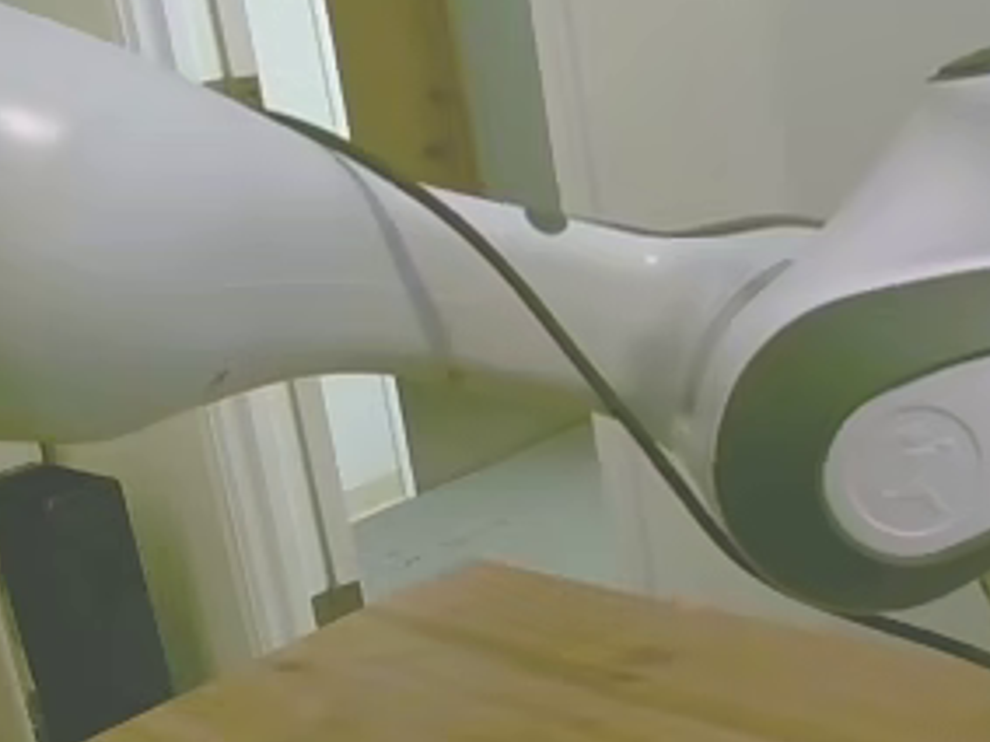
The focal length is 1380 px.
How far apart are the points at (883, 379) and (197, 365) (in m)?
0.17
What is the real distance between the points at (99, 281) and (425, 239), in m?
0.13
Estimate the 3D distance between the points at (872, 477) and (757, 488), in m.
0.03
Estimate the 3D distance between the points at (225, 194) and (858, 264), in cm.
15.9
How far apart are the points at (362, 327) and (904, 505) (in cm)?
17.7
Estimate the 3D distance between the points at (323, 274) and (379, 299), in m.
0.03
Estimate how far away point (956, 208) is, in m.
0.35
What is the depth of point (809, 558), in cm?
35.1
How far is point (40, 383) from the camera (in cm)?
31.6
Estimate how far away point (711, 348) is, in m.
0.37
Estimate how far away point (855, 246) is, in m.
0.36
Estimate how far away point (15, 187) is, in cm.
29.8
